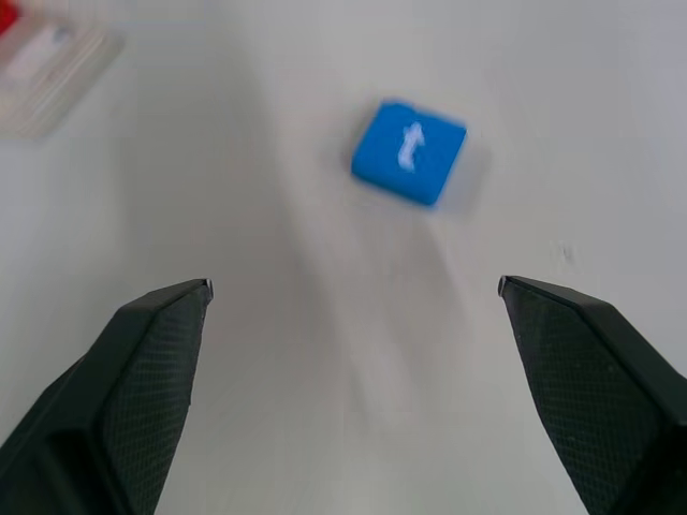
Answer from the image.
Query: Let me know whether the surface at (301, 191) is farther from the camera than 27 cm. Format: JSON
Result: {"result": false}
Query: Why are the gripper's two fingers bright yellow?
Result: They're not yellow; they're black.
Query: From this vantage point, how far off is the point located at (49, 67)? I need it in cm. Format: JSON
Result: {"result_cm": 19.3}
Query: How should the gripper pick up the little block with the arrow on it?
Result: Turn the jaws to line up with two opposite sides of the block, then close them gently around it.
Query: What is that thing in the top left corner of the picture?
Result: It's a blurry, pale, boxy object with a bit of red on it, only partly in view.
